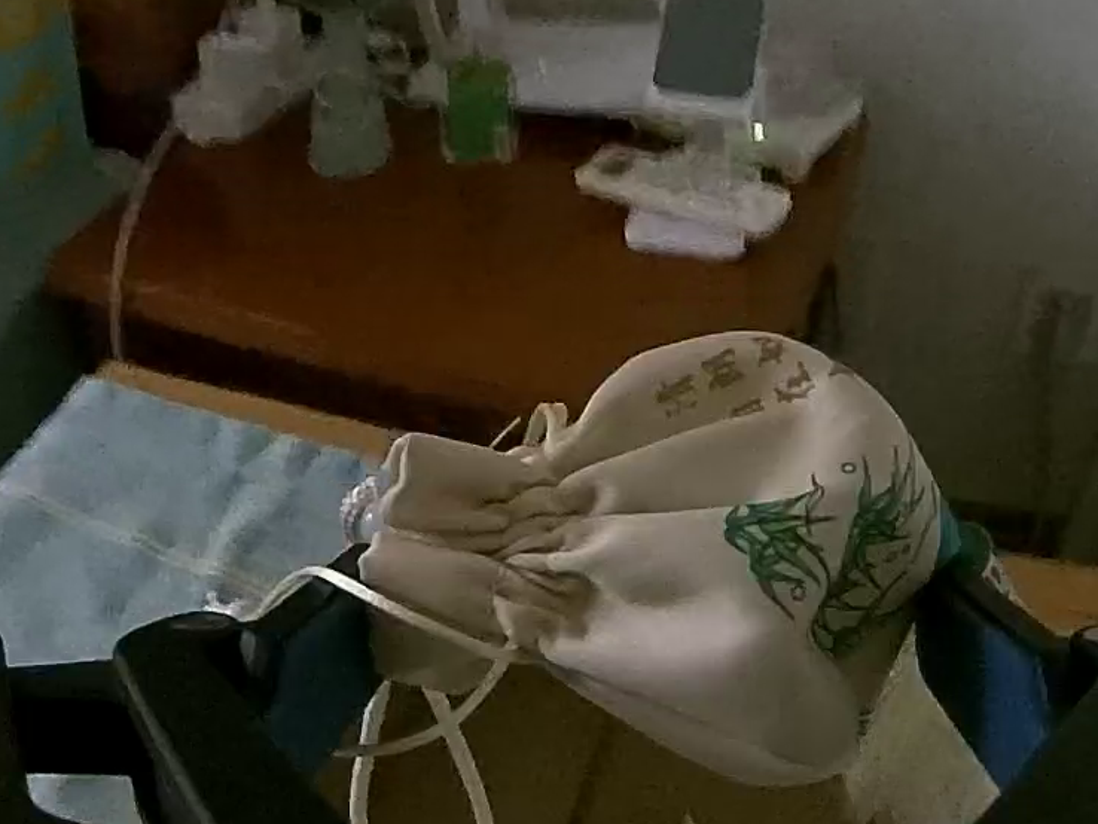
<question>Before the grasp: does the cream drawstring pouch fit within a 3 centimeters grip aperture? Write 1 for yes and 0 for no.</question>
<answer>0</answer>
<question>closer one? the cream drawstring pouch / the wooden nightstand at pixel column 421, row 293
Answer in a sentence.</question>
<answer>Checking the cream drawstring pouch against the wooden nightstand at pixel column 421, row 293, the one with less depth is the cream drawstring pouch.</answer>
